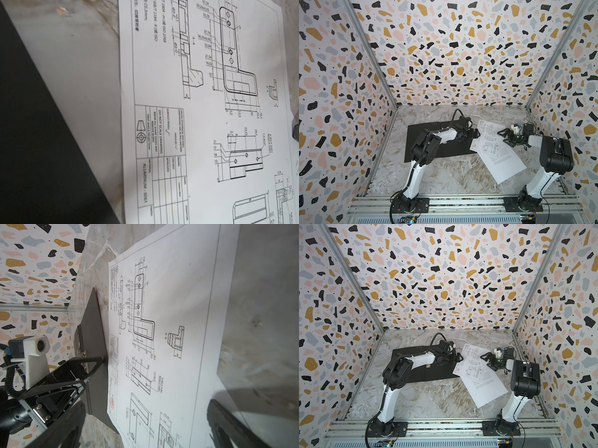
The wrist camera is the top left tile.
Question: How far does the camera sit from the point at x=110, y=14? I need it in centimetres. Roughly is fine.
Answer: Approx. 13cm

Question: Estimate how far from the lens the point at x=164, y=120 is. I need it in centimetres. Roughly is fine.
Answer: Approx. 14cm

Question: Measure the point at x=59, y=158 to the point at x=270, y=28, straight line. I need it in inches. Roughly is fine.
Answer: Approx. 10in

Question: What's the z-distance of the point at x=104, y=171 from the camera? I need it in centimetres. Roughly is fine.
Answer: Approx. 11cm

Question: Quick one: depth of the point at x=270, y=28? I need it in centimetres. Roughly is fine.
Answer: Approx. 23cm

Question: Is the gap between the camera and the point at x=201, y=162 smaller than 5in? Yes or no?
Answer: No

